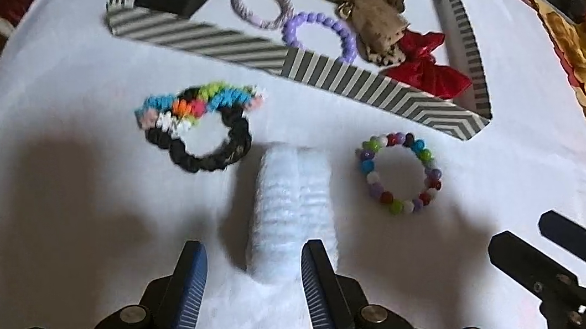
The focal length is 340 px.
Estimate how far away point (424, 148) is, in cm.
25.4
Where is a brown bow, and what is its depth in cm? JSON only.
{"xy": [372, 11], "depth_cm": 27.5}
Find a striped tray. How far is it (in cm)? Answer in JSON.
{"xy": [201, 41], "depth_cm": 24.3}
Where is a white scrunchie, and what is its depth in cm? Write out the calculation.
Position in the image: (291, 212)
Endpoints: (253, 212), (333, 217)
Size in pixels = sqrt((333 - 253)^2 + (217 - 212)^2) = 80 px
Real size ≈ 4.5 cm
Distance = focal length * real size / size in pixels = 340 * 4.5 / 80 = 19.1 cm
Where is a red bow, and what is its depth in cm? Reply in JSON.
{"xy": [421, 66], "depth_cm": 27.2}
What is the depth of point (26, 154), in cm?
20.3
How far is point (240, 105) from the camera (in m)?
0.235
